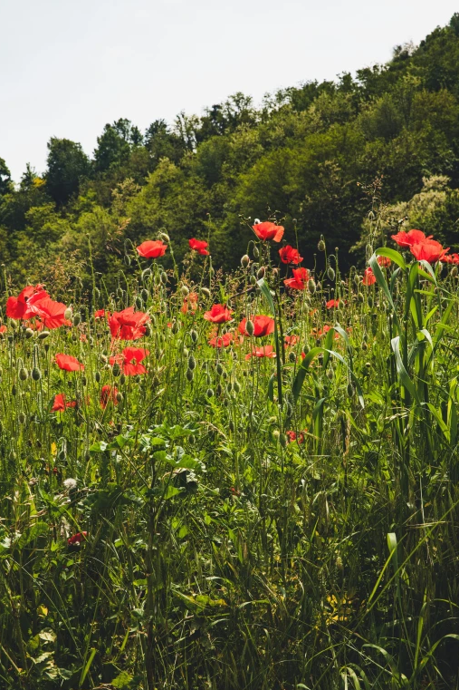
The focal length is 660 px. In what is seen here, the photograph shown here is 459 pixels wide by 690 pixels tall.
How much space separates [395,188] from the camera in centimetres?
2698

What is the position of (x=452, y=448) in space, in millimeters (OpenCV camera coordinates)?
(496, 230, 1459)

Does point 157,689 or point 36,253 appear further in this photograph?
point 36,253

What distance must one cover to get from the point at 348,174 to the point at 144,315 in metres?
28.5

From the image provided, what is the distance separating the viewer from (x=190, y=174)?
146 feet

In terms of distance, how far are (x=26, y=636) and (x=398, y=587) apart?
796 mm

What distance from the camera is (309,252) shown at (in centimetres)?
2596

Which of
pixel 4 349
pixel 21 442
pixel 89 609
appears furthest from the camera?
pixel 4 349

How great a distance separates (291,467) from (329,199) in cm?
2546

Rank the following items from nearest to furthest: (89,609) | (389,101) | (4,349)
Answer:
(89,609) < (4,349) < (389,101)

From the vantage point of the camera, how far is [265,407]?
6.40 feet

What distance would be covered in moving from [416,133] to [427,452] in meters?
32.4

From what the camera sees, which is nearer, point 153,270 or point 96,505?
point 96,505

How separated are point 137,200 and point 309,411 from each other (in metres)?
41.8

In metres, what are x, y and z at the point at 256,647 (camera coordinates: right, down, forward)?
(0.05, 0.61, 1.32)

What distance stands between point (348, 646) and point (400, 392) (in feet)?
1.98

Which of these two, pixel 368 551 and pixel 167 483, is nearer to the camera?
pixel 167 483

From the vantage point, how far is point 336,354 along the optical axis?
4.88 feet

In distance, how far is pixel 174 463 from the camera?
1.24m

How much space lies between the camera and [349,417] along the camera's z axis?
1602 mm

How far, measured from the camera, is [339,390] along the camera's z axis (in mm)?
2027

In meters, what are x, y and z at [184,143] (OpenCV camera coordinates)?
(-3.78, -16.79, 54.83)

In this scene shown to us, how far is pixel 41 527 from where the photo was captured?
4.48ft
